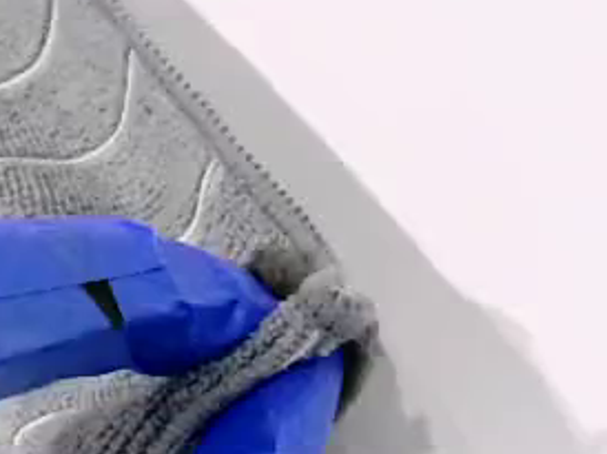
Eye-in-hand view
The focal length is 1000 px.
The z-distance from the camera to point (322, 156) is 17.2 centimeters.
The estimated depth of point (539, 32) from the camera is 15.1 centimeters.
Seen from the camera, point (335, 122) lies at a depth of 17.0 centimeters.
